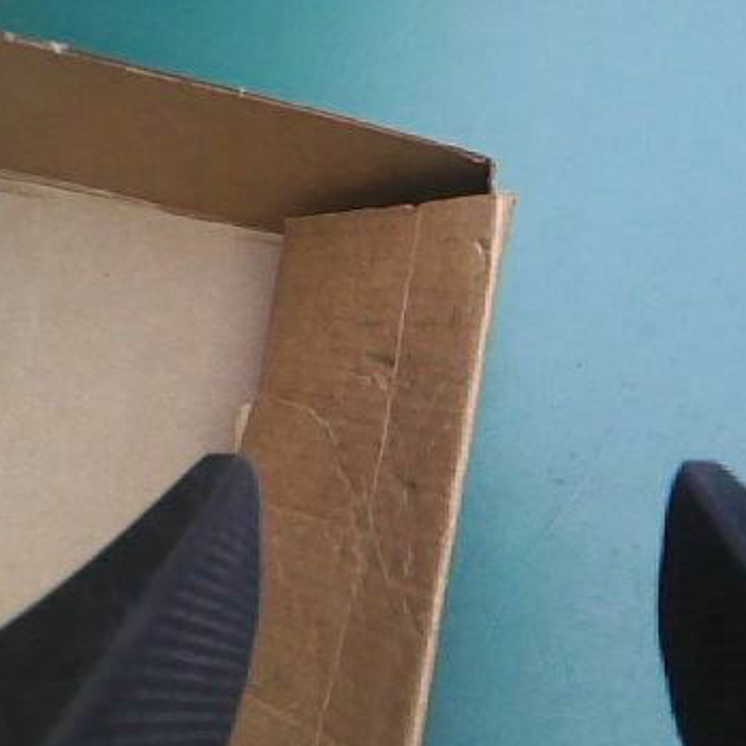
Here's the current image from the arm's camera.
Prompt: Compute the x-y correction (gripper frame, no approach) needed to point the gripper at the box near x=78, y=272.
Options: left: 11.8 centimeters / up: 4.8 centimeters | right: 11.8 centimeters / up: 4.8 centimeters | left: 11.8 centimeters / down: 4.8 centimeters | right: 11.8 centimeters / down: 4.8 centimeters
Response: left: 11.8 centimeters / down: 4.8 centimeters

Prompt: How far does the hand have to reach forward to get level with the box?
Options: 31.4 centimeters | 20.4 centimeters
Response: 20.4 centimeters

